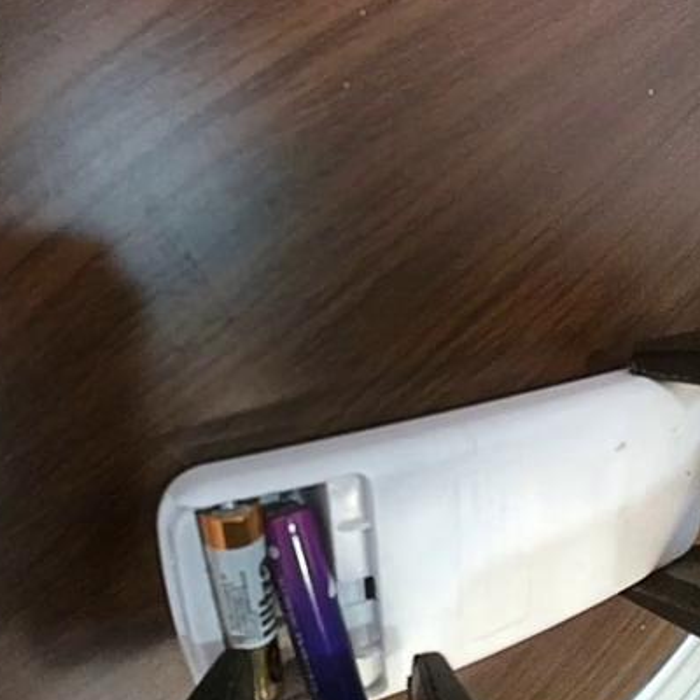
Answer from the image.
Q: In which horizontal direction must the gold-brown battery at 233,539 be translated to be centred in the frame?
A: right
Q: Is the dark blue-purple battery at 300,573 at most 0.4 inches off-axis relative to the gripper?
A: no
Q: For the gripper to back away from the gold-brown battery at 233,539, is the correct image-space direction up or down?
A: down
